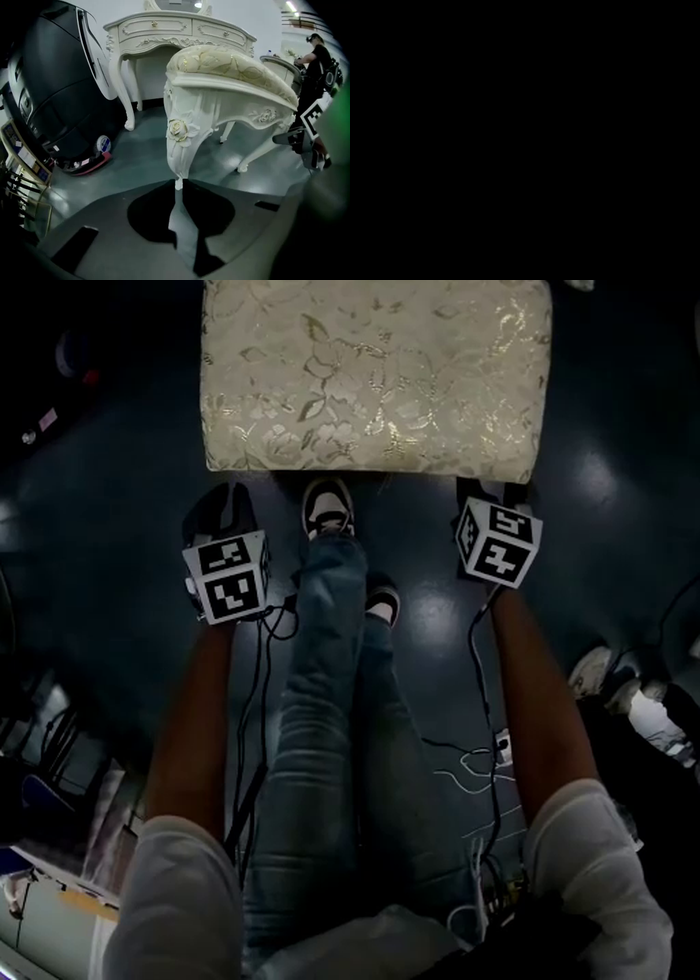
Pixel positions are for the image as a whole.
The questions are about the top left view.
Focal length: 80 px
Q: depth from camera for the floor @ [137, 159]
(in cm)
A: 46 cm.
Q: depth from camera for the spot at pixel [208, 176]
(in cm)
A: 39 cm.
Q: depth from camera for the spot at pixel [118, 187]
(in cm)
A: 34 cm.
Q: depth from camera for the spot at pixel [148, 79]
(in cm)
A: 76 cm.
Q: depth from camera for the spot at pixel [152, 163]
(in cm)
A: 44 cm.
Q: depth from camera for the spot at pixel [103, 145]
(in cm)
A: 41 cm.
